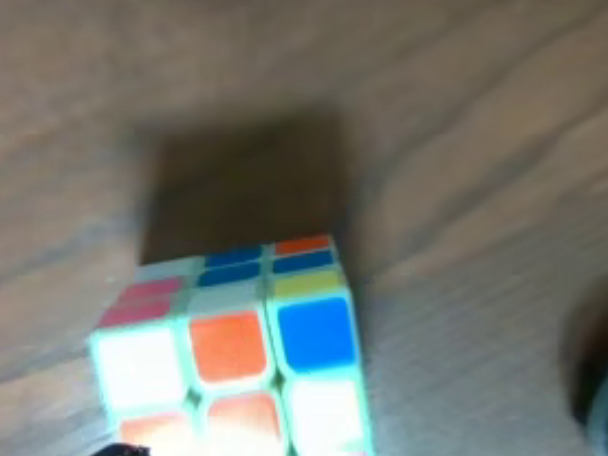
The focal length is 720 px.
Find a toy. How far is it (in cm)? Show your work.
Location: (223, 344)
Opposite edges: (105, 405), (361, 373)
Size in pixels = √((361 - 105)² + (405 - 373)²) = 258 px
True size ≈ 5.5 cm
Distance from the camera = focal length · true size / size in pixels = 720 · 5.5 / 258 = 15.3 cm
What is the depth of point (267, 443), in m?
0.16
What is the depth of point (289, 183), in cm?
20.4
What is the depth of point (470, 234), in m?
0.22
